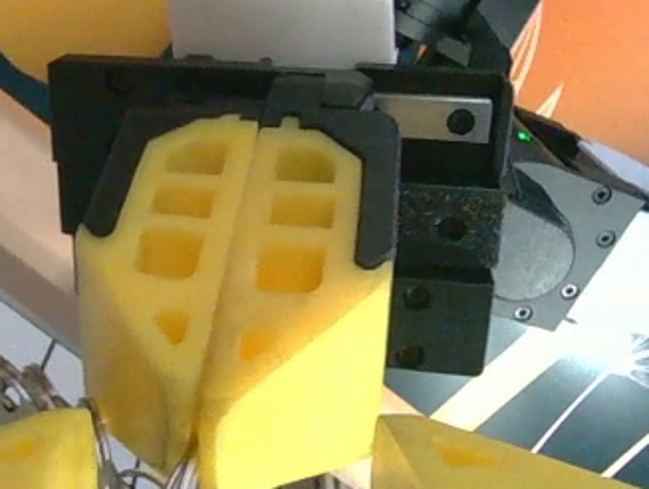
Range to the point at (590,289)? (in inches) 12 inches.
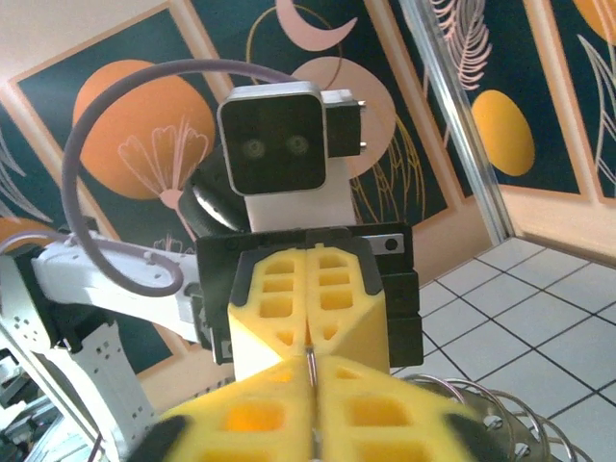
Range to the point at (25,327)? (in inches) 15 inches.
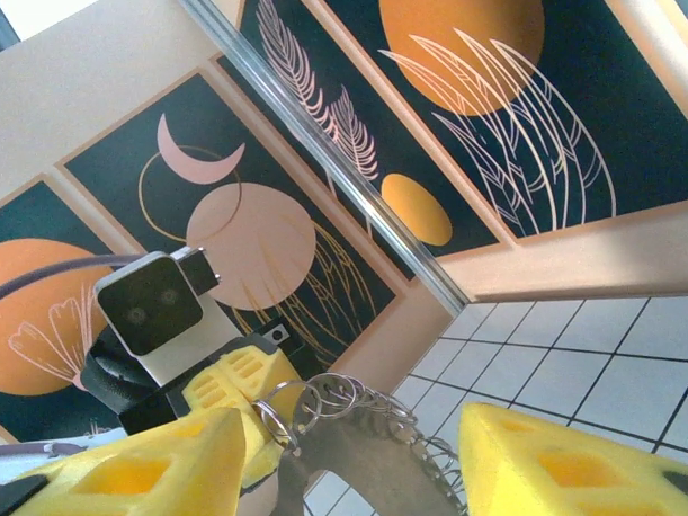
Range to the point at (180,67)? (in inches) 34 inches.
